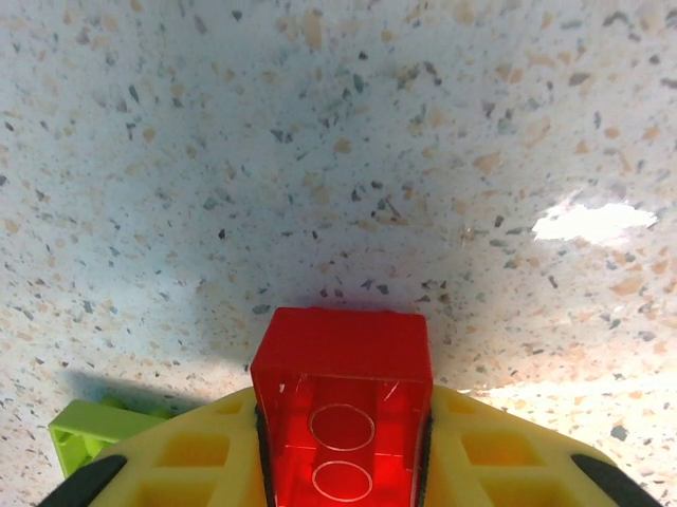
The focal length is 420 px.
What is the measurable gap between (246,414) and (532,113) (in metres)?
0.07

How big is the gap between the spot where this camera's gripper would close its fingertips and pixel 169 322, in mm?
49

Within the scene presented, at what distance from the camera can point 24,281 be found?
4.16 inches

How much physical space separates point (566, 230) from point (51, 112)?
104 millimetres

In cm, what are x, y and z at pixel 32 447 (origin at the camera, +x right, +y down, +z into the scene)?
(-10.5, 6.5, 14.0)

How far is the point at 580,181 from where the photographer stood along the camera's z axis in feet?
0.24

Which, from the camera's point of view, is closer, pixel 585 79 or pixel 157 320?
pixel 585 79

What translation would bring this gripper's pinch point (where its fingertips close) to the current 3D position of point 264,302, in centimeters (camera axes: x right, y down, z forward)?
(-1.9, -2.4, 0.3)

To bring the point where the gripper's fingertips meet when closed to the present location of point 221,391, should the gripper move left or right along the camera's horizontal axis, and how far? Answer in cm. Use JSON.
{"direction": "left", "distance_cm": 3.4}

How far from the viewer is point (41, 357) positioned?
4.65 inches

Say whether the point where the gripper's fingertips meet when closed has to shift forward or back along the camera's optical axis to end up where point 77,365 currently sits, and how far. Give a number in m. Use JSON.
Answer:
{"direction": "forward", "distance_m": 0.024}

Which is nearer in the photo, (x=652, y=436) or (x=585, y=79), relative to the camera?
(x=585, y=79)

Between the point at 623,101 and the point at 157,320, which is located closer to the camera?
the point at 623,101

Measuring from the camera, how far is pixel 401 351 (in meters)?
0.08

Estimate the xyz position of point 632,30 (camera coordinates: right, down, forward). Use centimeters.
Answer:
(4.4, -3.4, 6.2)

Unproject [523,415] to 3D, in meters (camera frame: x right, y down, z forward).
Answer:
(0.044, 0.038, 0.099)

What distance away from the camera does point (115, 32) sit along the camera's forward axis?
0.243 feet

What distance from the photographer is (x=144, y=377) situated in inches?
4.52

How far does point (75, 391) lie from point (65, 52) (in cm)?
9.5

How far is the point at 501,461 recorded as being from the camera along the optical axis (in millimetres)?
71

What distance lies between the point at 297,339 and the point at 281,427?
0.02 metres

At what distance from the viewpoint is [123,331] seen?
10.8 centimetres

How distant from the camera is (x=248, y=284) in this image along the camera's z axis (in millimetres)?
94

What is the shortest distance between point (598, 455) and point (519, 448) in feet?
0.04

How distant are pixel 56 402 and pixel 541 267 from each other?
0.14 m
